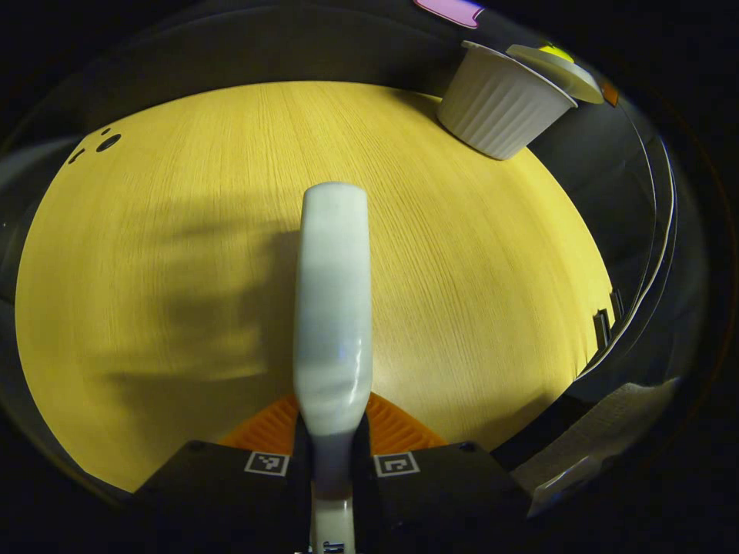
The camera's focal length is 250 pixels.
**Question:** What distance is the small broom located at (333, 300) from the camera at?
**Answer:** 4.1 in

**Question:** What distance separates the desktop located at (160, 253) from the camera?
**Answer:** 5.8 in

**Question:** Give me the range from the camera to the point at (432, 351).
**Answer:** 7.3 in

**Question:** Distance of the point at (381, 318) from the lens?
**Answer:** 7.2 in

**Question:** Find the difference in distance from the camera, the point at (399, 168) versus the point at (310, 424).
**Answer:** 6.4 in

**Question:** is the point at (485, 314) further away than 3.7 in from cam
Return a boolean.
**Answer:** true

